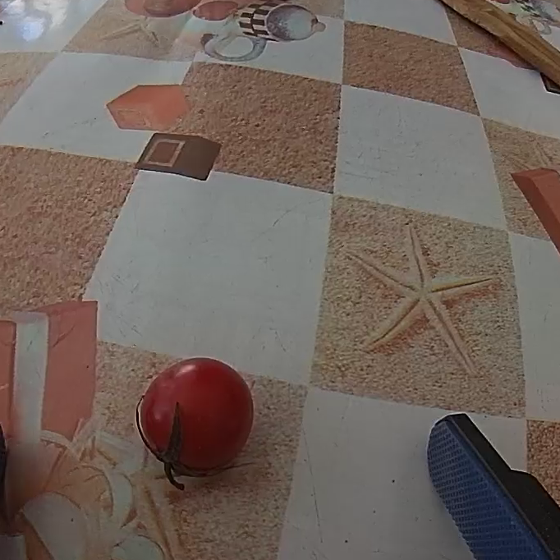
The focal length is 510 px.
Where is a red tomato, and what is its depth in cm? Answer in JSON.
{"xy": [197, 412], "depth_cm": 9.6}
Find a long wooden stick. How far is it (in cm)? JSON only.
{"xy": [511, 34], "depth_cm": 21.6}
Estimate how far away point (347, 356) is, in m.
0.124
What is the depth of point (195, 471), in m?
0.099
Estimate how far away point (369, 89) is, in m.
0.193
